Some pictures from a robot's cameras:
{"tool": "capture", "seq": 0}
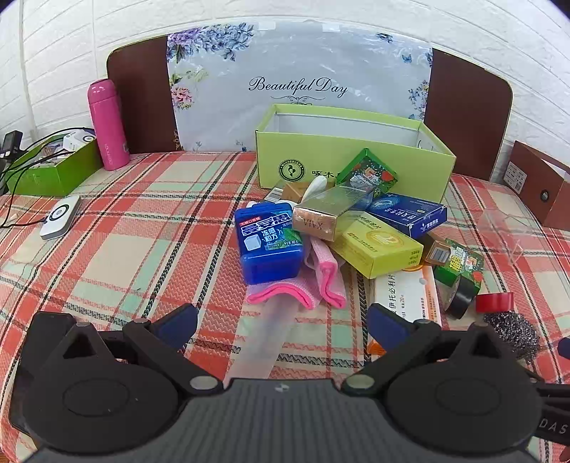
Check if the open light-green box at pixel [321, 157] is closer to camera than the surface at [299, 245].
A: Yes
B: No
B
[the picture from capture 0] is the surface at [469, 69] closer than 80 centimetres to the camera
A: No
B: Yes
B
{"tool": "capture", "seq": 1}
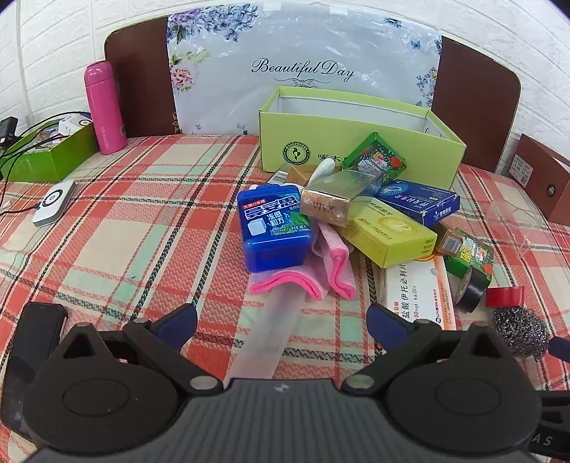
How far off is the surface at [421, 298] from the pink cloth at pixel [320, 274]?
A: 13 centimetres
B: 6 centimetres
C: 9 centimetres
C
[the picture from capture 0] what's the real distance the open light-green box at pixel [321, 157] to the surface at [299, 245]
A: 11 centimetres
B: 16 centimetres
B
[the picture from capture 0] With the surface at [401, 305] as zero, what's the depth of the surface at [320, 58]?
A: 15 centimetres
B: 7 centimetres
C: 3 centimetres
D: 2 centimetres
A
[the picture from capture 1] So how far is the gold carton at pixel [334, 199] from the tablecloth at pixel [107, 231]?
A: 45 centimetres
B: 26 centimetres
B
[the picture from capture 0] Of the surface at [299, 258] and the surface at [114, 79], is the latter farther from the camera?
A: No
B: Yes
B
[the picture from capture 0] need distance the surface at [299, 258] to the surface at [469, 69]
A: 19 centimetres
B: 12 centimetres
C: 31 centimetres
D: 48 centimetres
D
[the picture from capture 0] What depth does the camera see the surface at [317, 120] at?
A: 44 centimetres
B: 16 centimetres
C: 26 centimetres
A
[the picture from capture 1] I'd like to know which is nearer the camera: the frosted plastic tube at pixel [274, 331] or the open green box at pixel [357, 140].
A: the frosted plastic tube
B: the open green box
A
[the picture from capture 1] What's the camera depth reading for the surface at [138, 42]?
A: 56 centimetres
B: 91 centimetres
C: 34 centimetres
C
